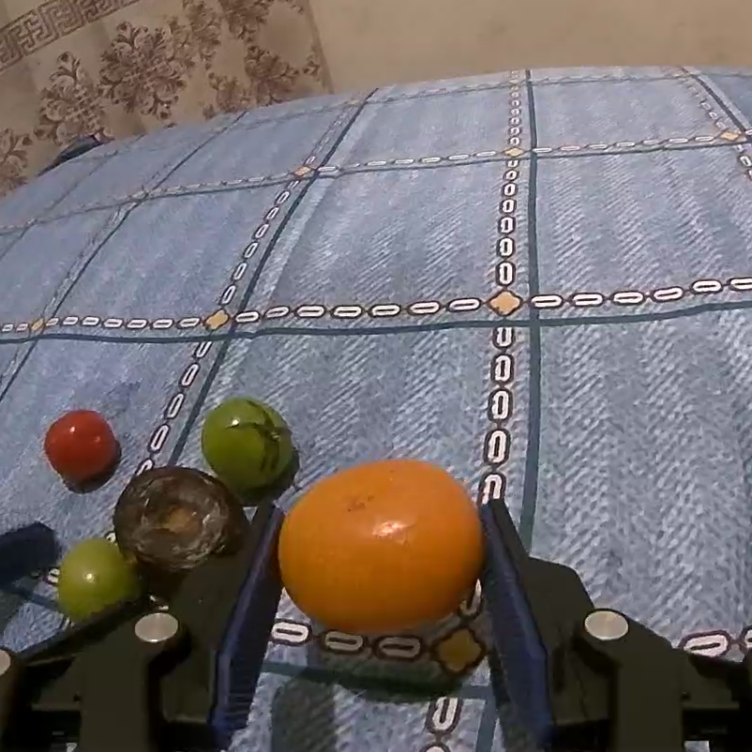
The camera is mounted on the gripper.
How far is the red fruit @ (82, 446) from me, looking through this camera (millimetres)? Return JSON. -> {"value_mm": 194}
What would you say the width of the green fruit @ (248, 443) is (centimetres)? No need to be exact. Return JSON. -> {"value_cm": 3}
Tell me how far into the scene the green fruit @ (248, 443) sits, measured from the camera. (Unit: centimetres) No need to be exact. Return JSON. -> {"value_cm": 17}
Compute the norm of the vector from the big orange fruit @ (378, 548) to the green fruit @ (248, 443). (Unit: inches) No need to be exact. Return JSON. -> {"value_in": 3}
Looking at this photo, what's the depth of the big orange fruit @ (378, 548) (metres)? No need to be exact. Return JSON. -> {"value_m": 0.10}
